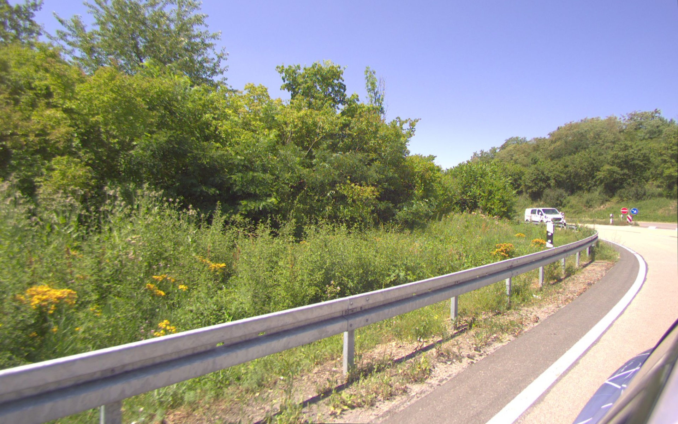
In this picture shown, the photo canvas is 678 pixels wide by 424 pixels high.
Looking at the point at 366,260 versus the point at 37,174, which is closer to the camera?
the point at 366,260

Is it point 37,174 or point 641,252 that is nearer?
point 37,174

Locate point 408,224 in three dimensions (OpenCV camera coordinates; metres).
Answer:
(4.32, 0.94, 20.40)

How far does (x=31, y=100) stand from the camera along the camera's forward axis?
340 inches

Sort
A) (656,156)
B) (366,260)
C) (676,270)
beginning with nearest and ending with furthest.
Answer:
(366,260) < (676,270) < (656,156)

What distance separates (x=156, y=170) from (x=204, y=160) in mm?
1433

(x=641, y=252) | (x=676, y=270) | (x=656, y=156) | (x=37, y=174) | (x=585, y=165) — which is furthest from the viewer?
(x=585, y=165)

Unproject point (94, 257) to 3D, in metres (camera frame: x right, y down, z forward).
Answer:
(-2.90, 0.57, 4.25)

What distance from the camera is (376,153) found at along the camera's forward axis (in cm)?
1833

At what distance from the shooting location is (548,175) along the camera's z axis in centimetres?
7584

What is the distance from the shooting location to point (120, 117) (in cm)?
800

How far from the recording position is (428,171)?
847 inches

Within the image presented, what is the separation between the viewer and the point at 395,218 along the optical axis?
720 inches

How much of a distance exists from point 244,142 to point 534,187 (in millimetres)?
81429

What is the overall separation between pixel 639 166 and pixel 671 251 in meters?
59.6

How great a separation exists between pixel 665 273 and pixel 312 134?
11.4 metres

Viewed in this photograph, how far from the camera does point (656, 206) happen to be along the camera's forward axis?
50.1 metres

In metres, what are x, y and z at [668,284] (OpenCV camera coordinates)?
(6.87, 1.51, 7.22)

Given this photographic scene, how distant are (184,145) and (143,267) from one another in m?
5.44

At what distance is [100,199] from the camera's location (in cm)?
880

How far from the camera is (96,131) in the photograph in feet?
30.7

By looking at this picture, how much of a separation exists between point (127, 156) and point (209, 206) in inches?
94.4
